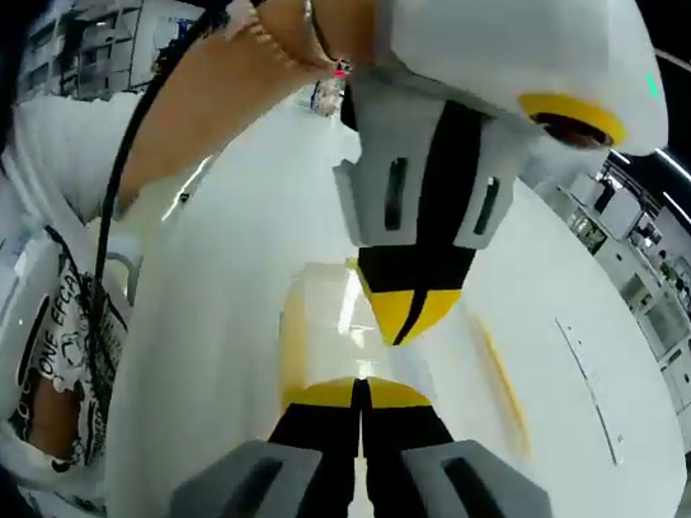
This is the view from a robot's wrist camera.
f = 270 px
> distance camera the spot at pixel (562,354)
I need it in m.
Somewhere near 0.277 metres.
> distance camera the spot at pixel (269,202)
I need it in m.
Somewhere near 0.357 metres.
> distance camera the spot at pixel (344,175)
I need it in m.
Somewhere near 0.096 metres.
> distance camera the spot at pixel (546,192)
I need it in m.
Somewhere near 2.193 metres.
